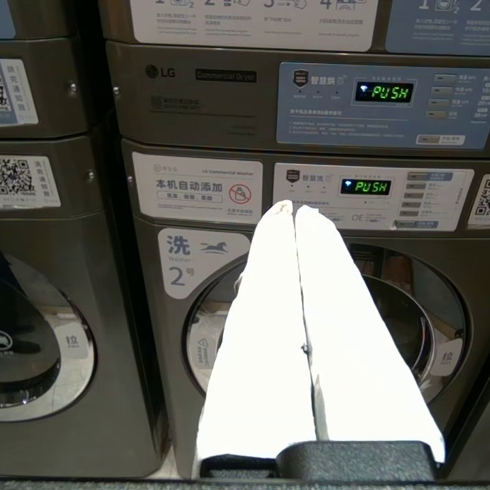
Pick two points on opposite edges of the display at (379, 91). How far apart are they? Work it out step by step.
Real span ≈ 7.0 cm
Edge pixels: (356, 91), (412, 93)
Span in the image = sqrt((412 - 356)^2 + (93 - 91)^2) = 56 px
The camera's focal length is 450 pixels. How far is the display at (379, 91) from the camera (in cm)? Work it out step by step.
Depth = focal length * real span / span in the image = 450 * 7.0 / 56 = 56.2 cm
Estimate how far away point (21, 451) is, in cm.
112.5
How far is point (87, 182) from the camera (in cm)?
69.5
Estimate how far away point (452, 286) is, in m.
0.758
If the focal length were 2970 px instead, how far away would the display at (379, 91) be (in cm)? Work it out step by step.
Depth = focal length * real span / span in the image = 2970 * 7.0 / 56 = 371.2 cm
